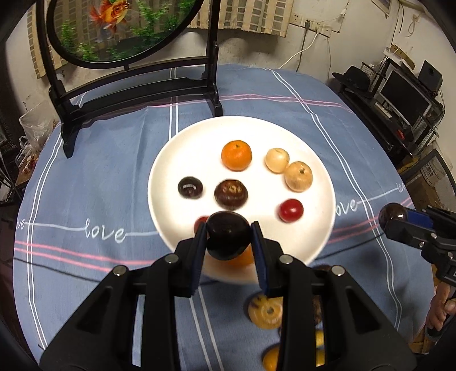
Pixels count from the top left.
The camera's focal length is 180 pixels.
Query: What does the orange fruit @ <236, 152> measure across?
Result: about 4.3 cm
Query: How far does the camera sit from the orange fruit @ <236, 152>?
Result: about 23.9 cm
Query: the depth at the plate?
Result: about 26.3 cm
